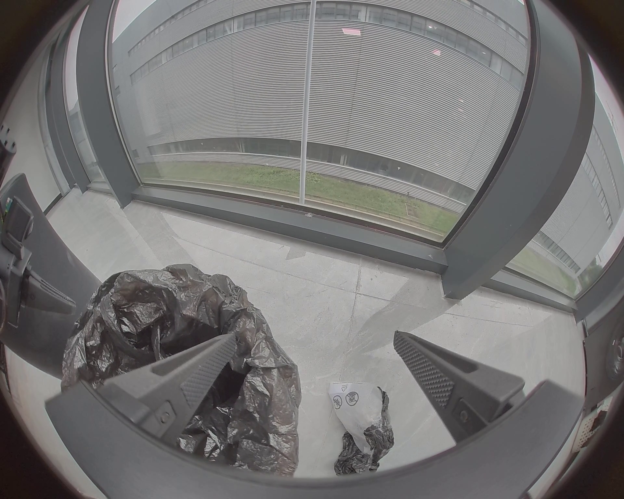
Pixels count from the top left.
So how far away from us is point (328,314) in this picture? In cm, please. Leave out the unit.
35.8

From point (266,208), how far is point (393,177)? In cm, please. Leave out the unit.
36.5

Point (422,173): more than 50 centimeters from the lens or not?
no

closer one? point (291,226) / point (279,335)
point (279,335)

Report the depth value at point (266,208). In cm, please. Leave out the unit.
50.0

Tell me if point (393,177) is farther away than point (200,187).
no

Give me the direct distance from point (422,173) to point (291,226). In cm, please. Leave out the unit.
36.4

